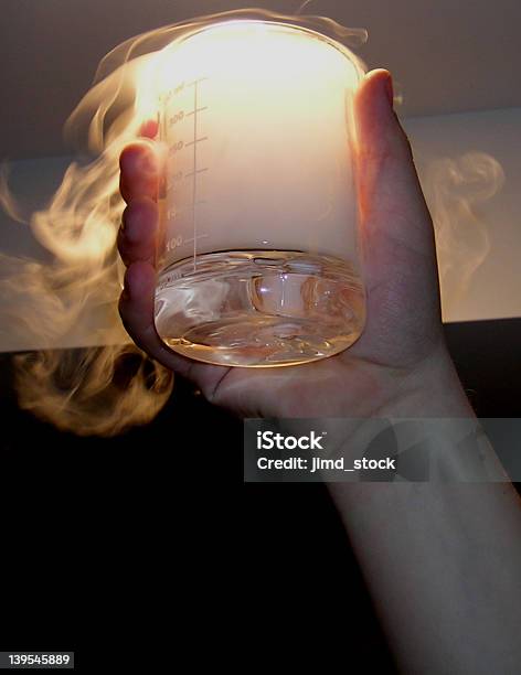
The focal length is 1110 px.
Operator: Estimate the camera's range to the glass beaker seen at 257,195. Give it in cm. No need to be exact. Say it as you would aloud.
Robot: thirty-nine centimetres
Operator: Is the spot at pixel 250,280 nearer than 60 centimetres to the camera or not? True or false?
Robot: true
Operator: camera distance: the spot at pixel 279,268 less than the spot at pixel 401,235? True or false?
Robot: true
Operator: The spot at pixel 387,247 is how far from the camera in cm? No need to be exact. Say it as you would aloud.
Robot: fifty centimetres
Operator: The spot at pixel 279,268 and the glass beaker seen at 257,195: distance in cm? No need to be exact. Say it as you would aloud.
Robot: three centimetres
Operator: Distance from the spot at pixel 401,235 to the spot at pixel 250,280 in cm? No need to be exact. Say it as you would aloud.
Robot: twelve centimetres
